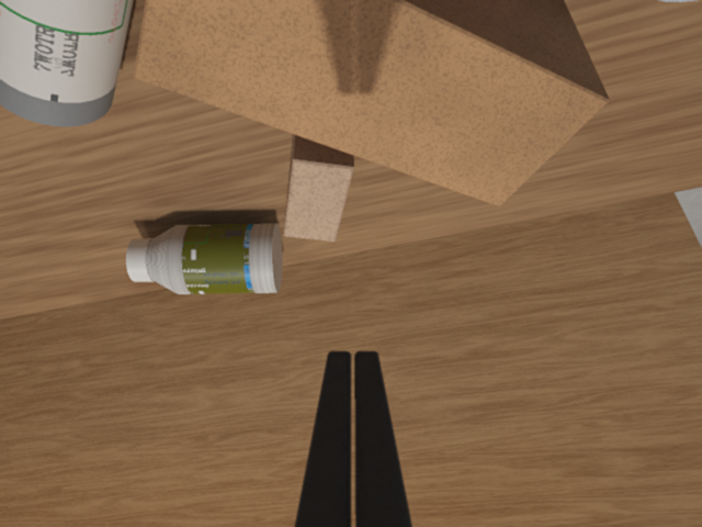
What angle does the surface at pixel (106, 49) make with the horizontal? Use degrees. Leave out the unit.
59
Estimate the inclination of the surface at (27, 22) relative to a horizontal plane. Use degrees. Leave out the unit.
5
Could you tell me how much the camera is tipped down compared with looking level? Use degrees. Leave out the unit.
36
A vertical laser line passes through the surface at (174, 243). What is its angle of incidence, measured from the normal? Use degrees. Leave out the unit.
81
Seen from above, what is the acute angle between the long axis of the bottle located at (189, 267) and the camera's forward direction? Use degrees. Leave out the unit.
89
